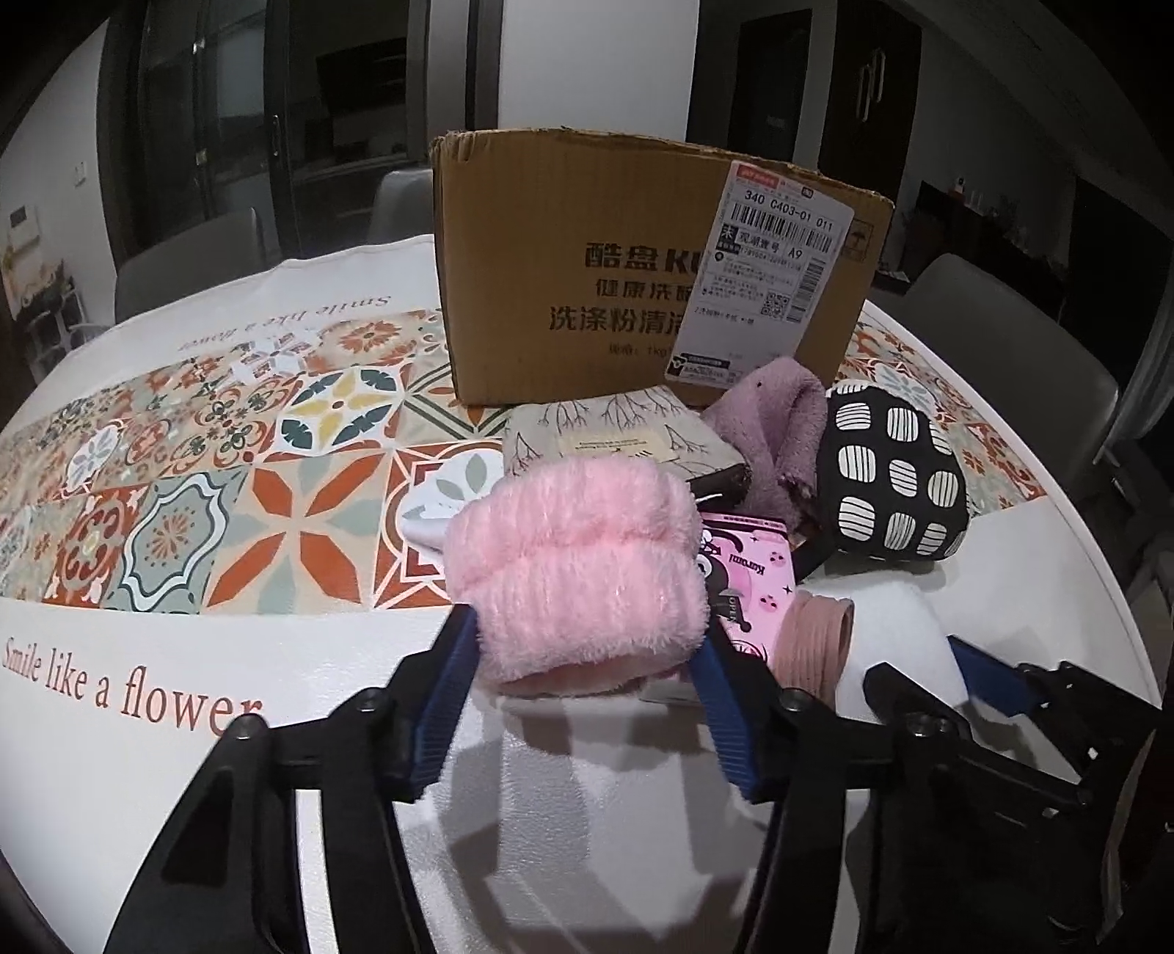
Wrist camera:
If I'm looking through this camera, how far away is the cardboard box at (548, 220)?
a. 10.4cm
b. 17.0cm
b
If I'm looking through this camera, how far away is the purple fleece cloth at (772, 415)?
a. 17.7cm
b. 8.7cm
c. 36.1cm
a
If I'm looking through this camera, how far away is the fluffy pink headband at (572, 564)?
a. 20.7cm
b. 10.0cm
b
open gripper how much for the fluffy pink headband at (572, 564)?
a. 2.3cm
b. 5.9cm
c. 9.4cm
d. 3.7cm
b
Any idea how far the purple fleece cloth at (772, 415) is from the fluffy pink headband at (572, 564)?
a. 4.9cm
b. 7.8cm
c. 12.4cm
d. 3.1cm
c
